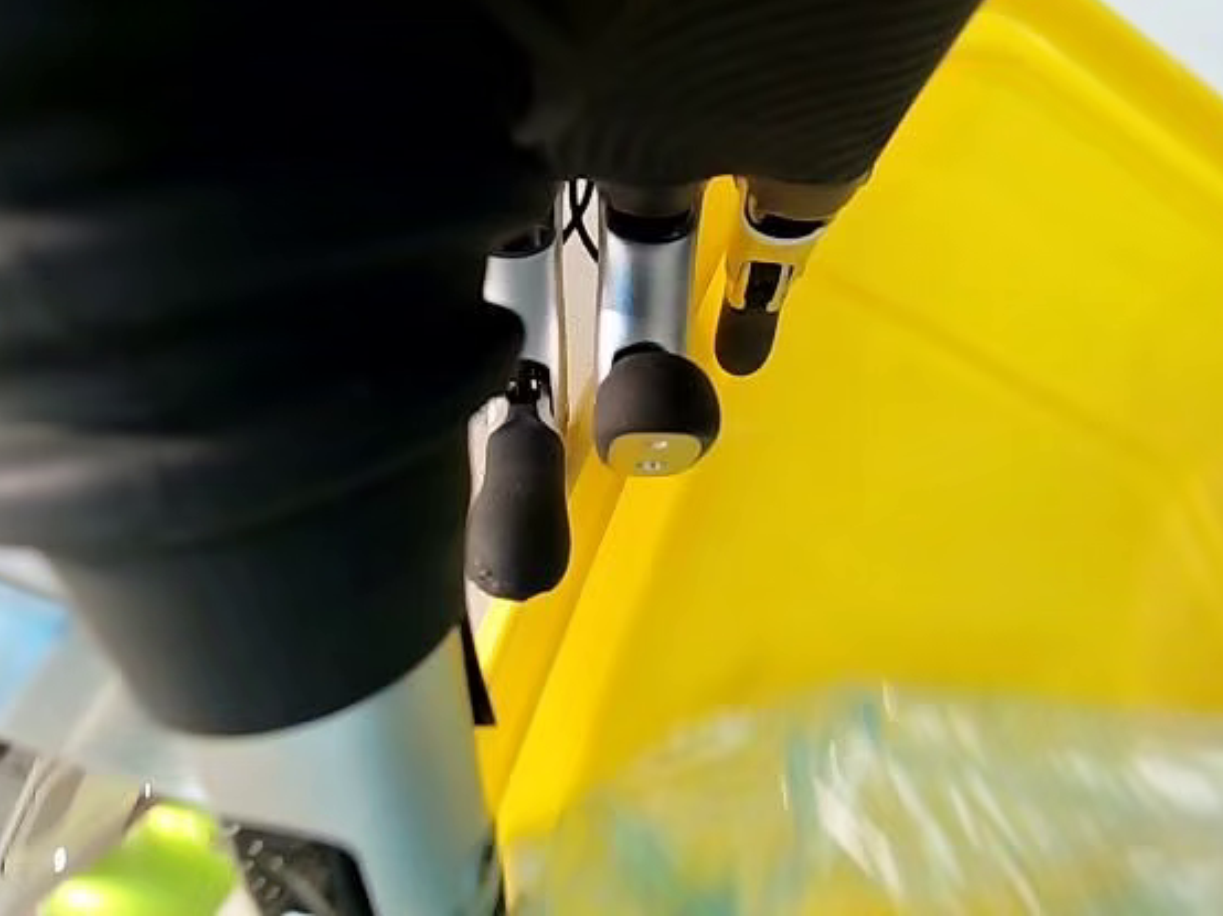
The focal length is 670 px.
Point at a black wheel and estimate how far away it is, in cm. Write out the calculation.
Location: (745, 332)
Opposite edges: (715, 337), (772, 346)
Span in pixels = √((772 − 715)² + (346 − 337)²) = 58 px
Actual span ≈ 1.3 cm
Distance from the camera = focal length × actual span / span in pixels = 670 × 1.3 / 58 = 15.0 cm
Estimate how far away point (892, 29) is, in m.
0.060
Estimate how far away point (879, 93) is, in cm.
6.9
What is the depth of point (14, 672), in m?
0.177
